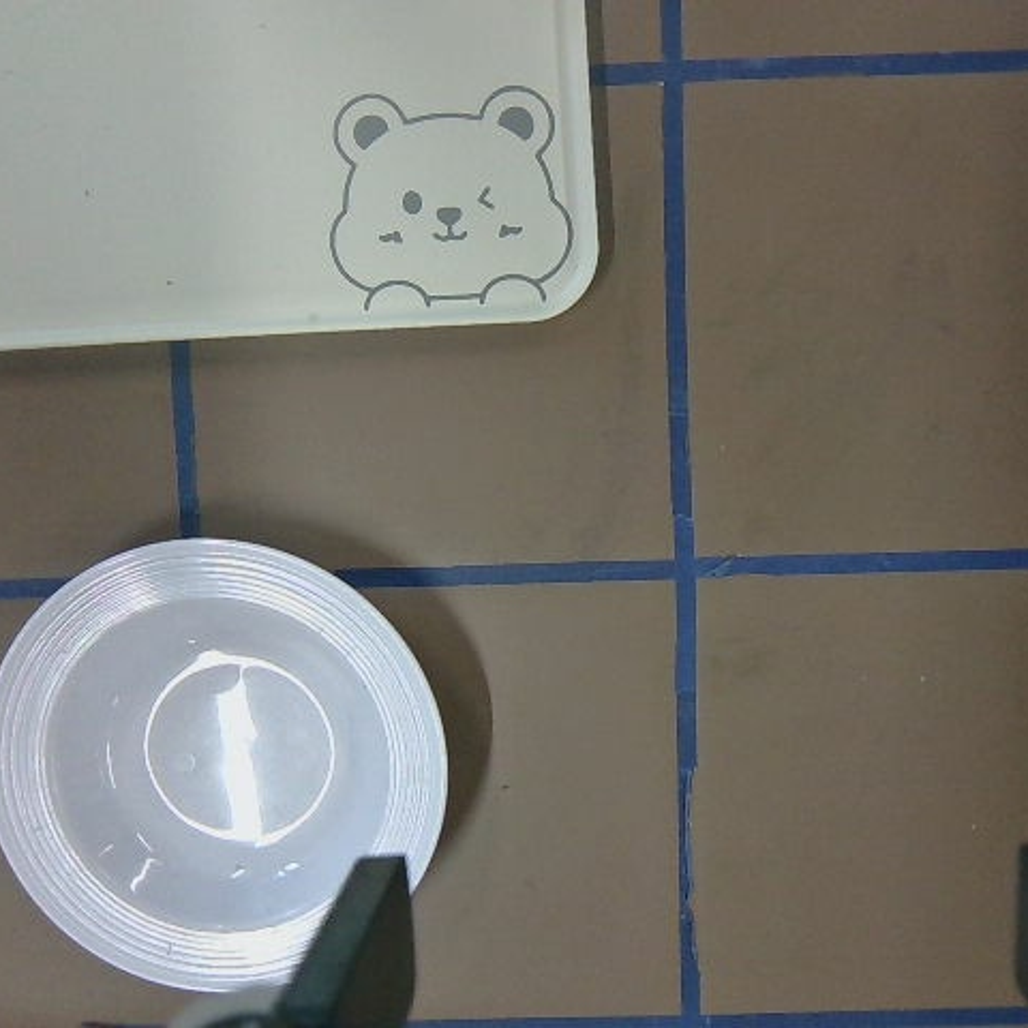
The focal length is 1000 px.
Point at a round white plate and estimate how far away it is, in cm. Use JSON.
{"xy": [33, 817], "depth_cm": 48.1}
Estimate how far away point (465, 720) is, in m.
0.507
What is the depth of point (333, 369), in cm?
49.0
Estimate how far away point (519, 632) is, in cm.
50.2
